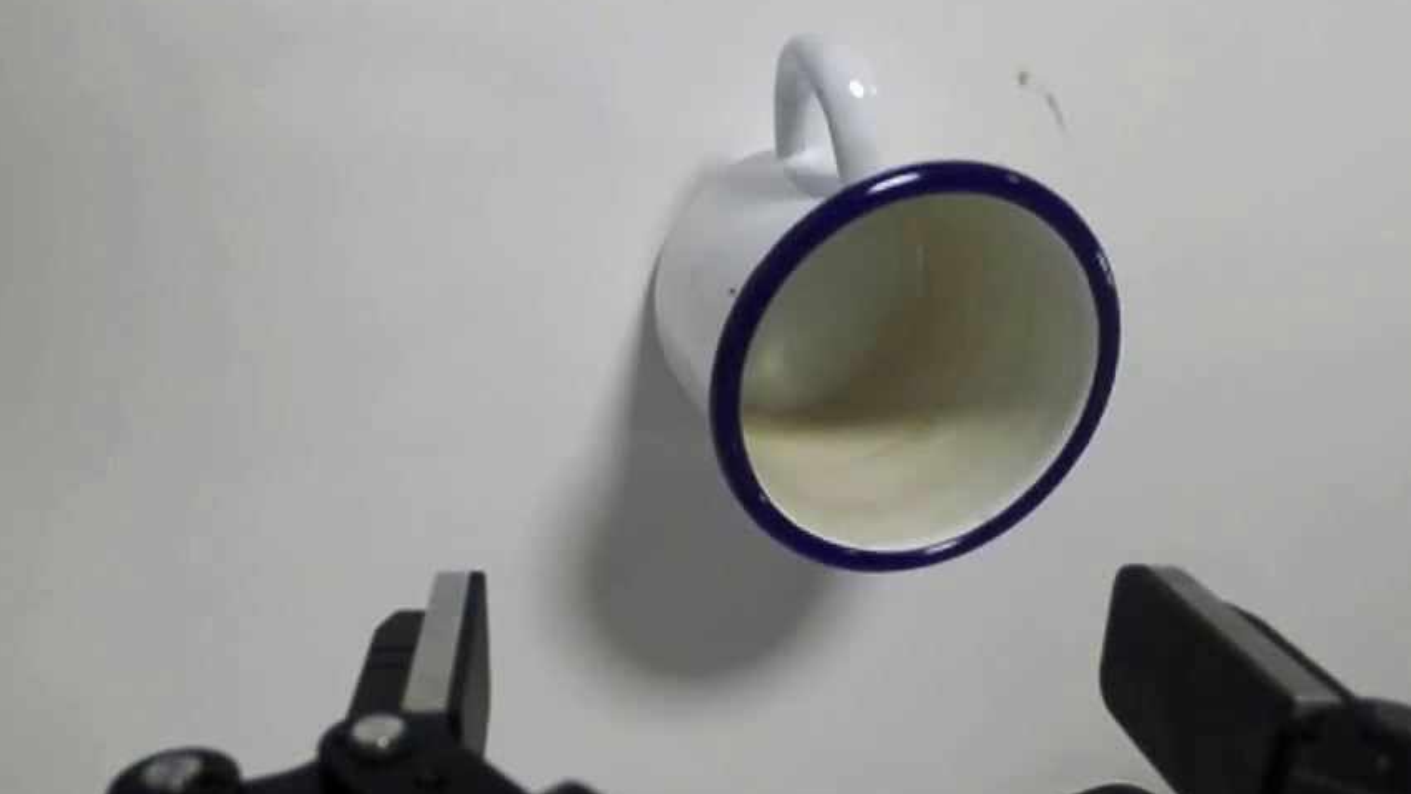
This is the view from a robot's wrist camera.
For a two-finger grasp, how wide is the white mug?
4.4 in.

